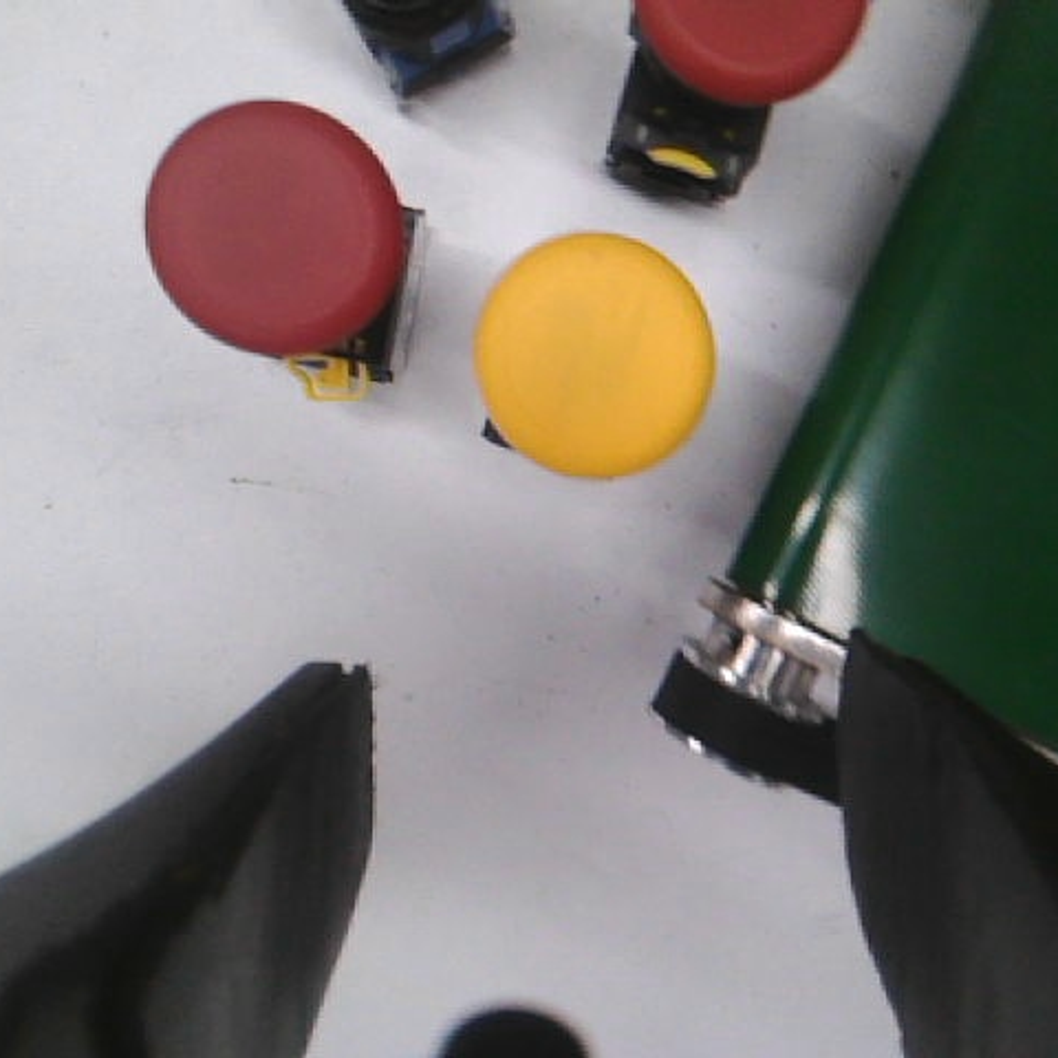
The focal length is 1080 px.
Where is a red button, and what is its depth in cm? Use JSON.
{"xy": [276, 236], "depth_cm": 16.4}
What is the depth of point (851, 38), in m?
0.174
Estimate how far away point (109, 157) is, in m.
0.234
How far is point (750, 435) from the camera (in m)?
0.246
